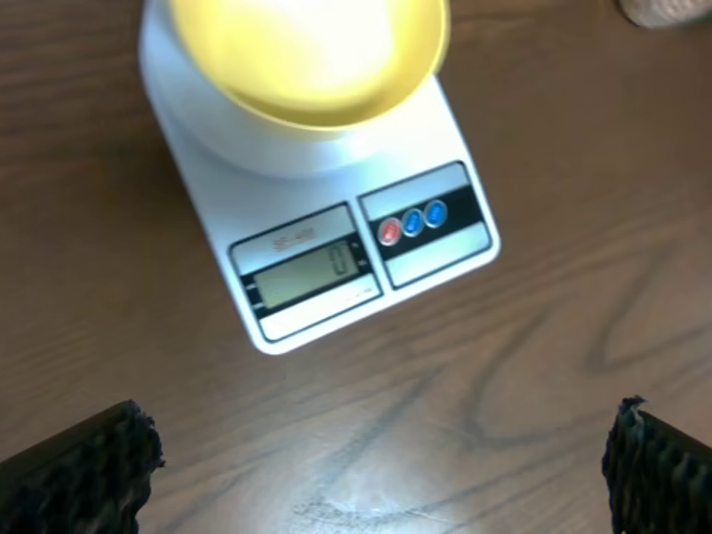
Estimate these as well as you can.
- pixel (18, 46) depth value: 10.4 inches
- pixel (18, 46) → pixel (258, 367) length: 8.4 inches
- pixel (459, 77) depth: 12.1 inches
- distance from pixel (459, 77) to pixel (487, 364): 7.2 inches
- pixel (8, 300) depth estimate: 9.8 inches
- pixel (487, 364) depth (from camera): 11.3 inches
- pixel (120, 199) depth value: 10.4 inches
